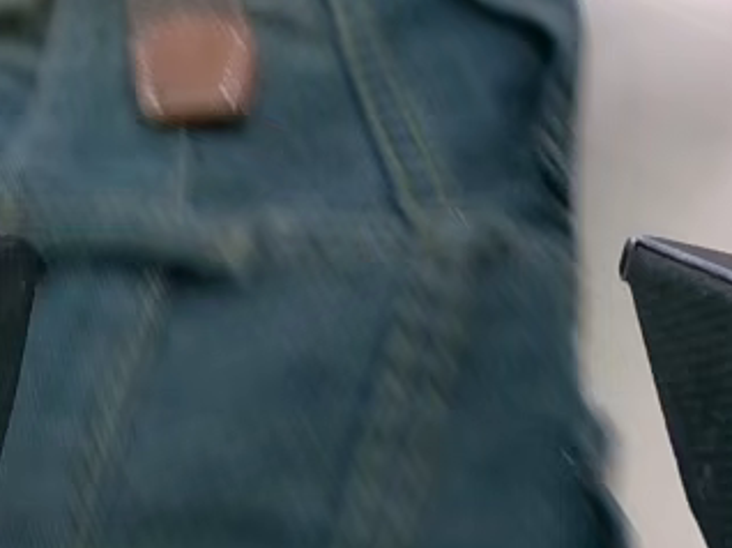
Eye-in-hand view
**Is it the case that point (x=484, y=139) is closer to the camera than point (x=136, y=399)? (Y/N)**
N

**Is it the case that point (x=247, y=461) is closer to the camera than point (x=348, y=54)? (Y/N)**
Y

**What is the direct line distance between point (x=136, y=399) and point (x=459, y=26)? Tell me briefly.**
They're about 12.3 cm apart.

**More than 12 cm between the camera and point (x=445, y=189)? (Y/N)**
Y

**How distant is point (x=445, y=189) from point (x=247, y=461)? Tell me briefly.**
Somewhere around 7.3 cm.

